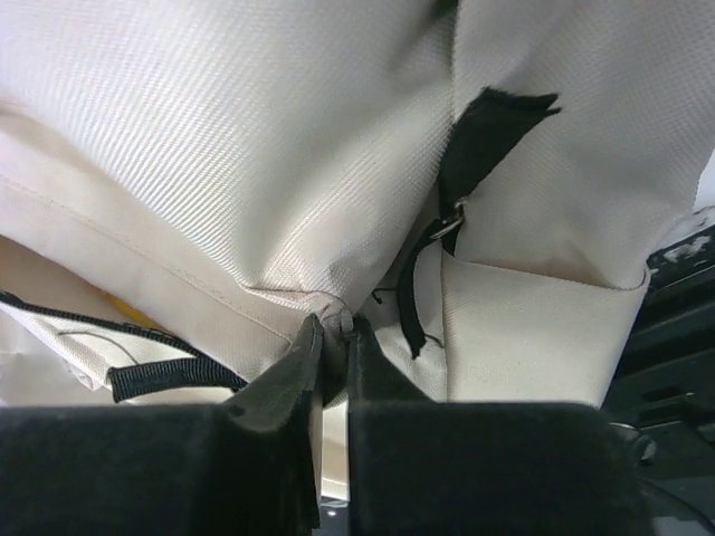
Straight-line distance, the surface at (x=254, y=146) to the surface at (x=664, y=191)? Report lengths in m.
It comes to 0.113m.
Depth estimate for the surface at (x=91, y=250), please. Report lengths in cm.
Depth: 16.7cm.
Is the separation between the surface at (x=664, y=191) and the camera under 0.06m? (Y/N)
N
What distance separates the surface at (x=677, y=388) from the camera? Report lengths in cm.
17.2cm from the camera.
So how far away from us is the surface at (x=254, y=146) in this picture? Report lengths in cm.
Around 10.8cm.
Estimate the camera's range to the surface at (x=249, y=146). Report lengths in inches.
I'd say 4.3in.
